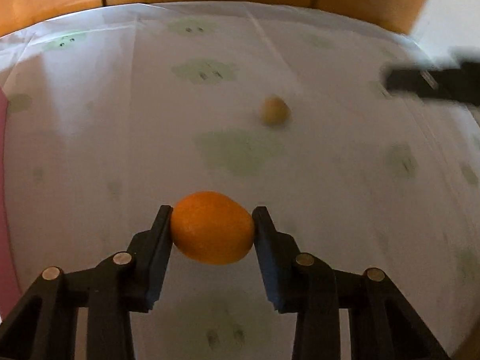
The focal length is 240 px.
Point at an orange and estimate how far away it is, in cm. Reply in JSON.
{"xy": [210, 228], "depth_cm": 9.3}
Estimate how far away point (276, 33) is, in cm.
30.0
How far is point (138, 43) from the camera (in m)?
0.251
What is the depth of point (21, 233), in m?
0.119
